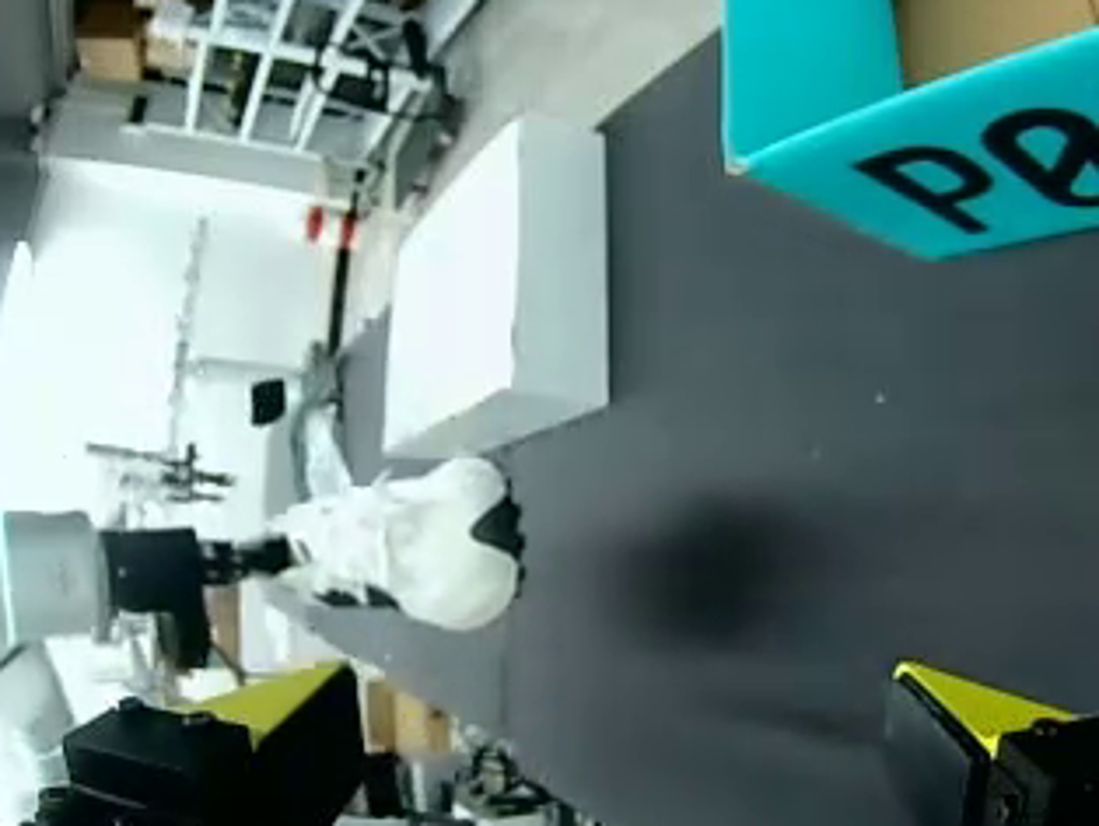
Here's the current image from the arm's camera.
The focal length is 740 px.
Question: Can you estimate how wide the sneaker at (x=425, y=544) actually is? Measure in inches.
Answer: 3.6

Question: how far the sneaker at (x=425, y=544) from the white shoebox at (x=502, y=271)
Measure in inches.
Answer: 12.6

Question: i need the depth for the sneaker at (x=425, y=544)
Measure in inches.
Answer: 16.5

